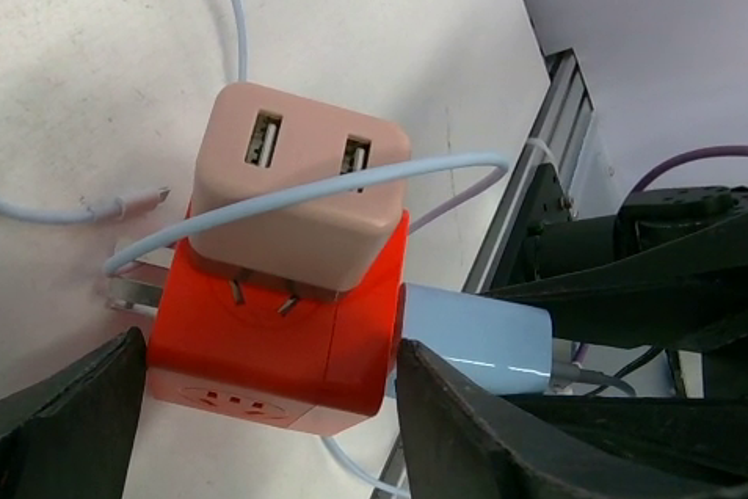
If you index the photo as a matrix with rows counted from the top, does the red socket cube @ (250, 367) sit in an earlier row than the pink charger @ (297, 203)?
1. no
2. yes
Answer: 1
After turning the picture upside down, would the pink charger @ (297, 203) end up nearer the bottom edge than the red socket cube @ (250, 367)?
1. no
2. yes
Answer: 2
